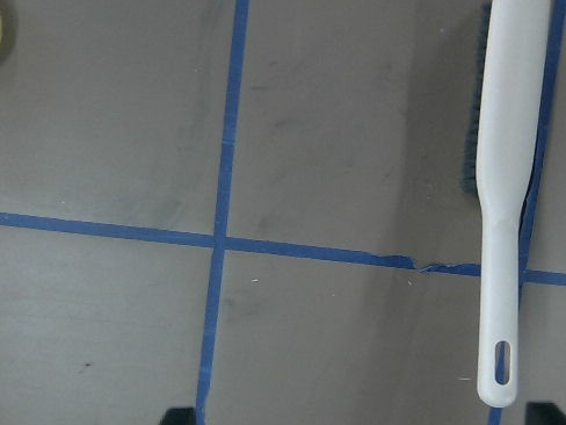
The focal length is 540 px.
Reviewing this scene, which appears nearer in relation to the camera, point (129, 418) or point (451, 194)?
point (451, 194)

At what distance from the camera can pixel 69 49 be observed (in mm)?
413

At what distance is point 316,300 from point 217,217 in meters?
0.101

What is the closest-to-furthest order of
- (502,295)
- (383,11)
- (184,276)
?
(502,295)
(383,11)
(184,276)

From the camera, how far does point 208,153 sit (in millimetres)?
415

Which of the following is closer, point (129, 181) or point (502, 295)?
point (502, 295)

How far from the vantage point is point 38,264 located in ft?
1.416

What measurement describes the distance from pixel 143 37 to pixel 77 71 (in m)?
0.056

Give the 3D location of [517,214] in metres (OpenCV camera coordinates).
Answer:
(0.159, 0.001, 0.353)

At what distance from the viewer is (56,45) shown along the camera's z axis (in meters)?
0.413

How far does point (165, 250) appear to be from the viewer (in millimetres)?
425

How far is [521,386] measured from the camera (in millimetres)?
423

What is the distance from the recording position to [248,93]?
40.9 centimetres

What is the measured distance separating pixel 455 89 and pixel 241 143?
0.167 meters

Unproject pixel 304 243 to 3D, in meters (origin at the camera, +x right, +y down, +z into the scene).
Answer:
(0.017, 0.024, 0.420)

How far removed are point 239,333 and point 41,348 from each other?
6.21 inches

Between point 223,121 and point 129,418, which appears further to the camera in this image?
point 129,418

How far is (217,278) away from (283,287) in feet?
0.172

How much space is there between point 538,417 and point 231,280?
0.312m

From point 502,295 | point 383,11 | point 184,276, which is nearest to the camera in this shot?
point 502,295

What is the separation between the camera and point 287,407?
1.427ft

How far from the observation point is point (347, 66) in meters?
0.403

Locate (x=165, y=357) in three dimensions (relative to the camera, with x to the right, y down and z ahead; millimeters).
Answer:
(-94, 115, 435)
